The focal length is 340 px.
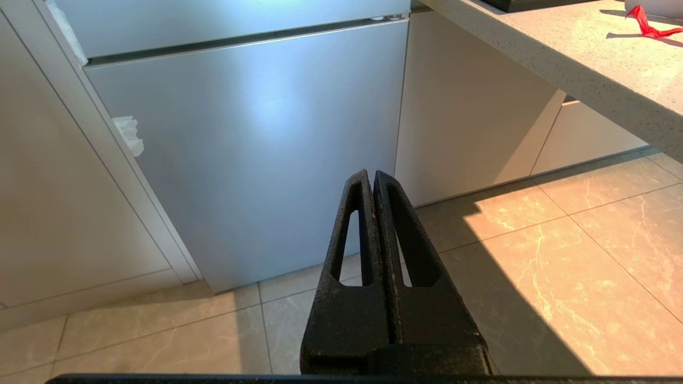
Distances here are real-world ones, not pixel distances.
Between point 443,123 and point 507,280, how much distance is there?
57.4 cm

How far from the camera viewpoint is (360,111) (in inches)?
32.98

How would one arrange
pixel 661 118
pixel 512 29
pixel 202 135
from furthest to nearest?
pixel 202 135
pixel 512 29
pixel 661 118

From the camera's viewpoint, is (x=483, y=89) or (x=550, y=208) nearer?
(x=483, y=89)

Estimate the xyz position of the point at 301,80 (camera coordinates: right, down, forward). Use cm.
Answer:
(-8.7, -23.0, 73.9)

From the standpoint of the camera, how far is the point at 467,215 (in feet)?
4.484

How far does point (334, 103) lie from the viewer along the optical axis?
2.624ft

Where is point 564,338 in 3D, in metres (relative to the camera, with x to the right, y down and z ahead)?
(0.652, 0.442, 1.020)

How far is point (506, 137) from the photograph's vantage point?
1171mm

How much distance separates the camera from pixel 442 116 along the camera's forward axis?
1.017 m

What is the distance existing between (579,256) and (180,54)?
4.457 ft

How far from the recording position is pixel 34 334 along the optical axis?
3.537 ft

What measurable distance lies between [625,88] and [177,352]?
119.0cm

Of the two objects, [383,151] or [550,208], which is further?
[550,208]

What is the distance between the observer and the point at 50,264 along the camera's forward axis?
96.8 cm

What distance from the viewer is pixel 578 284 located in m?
1.142

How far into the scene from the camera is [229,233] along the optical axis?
972mm

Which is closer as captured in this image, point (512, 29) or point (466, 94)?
point (512, 29)

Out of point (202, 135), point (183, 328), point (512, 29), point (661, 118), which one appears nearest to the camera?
point (661, 118)

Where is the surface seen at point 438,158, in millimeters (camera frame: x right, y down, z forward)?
(310, -100, 1137)

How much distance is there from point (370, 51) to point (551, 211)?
1058 mm

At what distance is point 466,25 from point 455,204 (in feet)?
2.941

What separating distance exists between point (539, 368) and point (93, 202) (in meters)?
1.270
